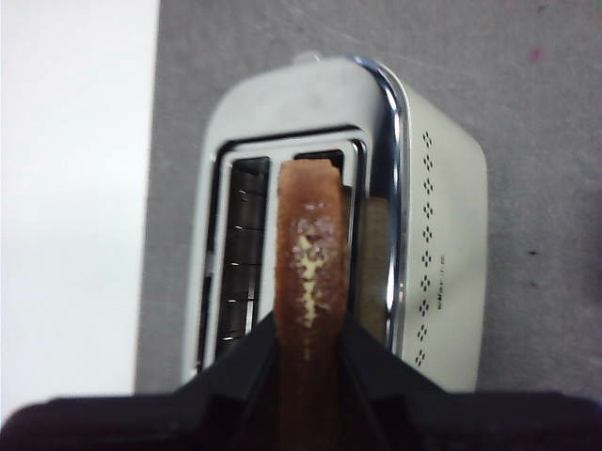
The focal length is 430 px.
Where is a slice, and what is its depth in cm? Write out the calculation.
Location: (311, 282)
Endpoints: (275, 304), (345, 306)
Size in pixels = sqrt((345 - 275)^2 + (306 - 304)^2) = 70 px
Real size ≈ 1.7 cm
Depth = focal length * real size / size in pixels = 430 * 1.7 / 70 = 10.4 cm
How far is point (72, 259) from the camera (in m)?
0.569
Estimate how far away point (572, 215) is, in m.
0.323
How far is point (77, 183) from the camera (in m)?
0.576
